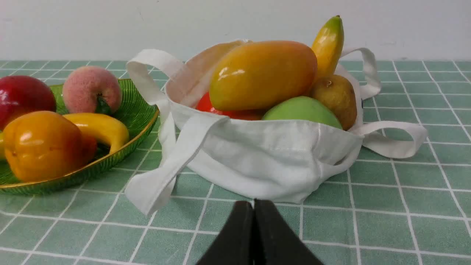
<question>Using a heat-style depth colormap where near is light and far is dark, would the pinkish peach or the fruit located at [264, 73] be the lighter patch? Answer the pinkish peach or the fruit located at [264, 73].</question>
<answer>The fruit</answer>
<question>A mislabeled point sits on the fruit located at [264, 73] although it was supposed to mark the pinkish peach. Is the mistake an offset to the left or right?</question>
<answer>Right</answer>
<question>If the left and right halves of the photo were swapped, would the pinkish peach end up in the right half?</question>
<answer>Yes</answer>
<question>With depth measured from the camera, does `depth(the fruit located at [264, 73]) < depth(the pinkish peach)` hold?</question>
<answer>Yes</answer>
